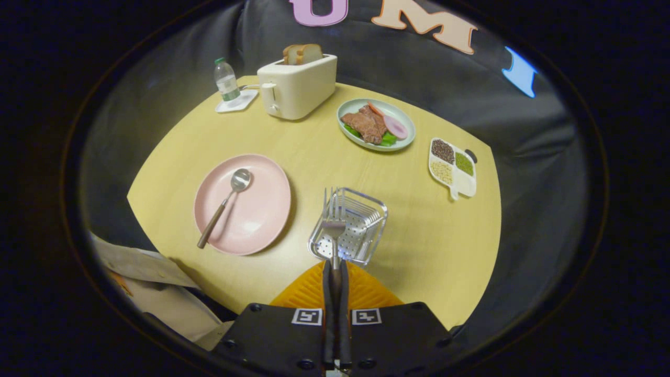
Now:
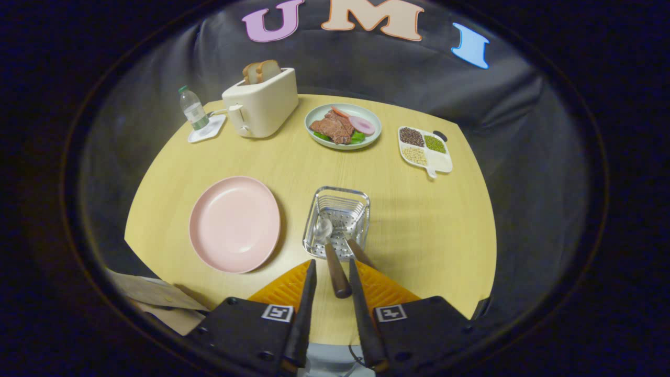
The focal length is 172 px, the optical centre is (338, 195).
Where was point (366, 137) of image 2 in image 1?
[397, 141]
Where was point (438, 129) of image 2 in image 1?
[471, 148]
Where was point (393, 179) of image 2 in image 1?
[414, 190]
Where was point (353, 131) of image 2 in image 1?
[385, 131]
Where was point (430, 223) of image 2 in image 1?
[437, 242]
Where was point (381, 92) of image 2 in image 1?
[422, 98]
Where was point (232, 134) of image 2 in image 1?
[260, 111]
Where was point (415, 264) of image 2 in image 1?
[410, 280]
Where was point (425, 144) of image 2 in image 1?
[454, 162]
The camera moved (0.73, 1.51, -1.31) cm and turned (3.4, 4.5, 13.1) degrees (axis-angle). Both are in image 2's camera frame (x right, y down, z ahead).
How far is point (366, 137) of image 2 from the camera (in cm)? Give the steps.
Same point in image 1: (397, 141)
Lens distortion: too large to triangulate
Estimated depth: about 40.1 cm
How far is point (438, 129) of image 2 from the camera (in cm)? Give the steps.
Same point in image 1: (471, 148)
Lens distortion: too large to triangulate
Estimated depth: about 47.3 cm
